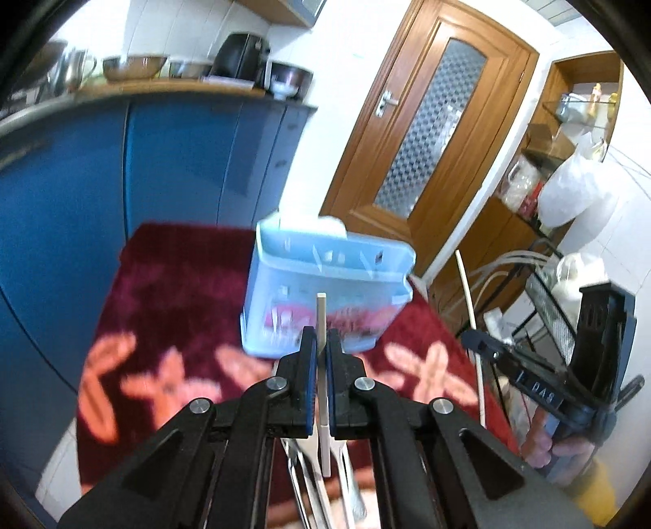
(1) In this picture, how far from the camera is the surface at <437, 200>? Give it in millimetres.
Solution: 1450
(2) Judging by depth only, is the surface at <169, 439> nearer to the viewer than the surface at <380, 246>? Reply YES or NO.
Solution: YES
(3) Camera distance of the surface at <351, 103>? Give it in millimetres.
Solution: 1265
